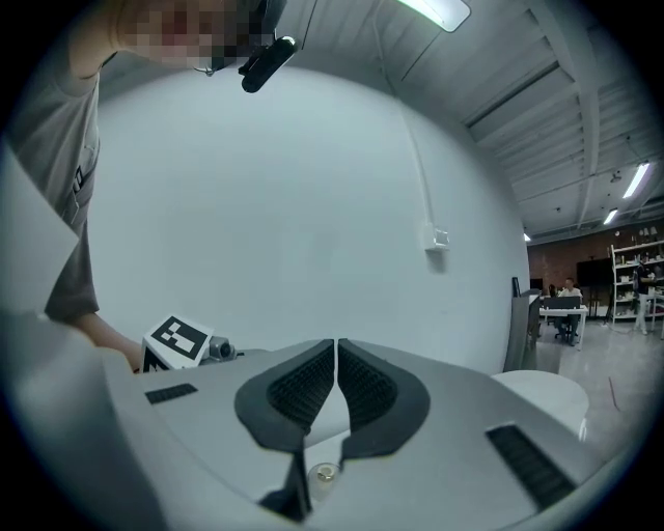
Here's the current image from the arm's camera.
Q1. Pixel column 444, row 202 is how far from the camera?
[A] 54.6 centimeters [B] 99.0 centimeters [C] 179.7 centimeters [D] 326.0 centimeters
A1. [A]

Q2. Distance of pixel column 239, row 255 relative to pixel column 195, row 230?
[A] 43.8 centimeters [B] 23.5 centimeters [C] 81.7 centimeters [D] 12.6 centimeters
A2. [D]

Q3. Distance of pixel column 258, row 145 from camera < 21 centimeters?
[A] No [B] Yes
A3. [A]

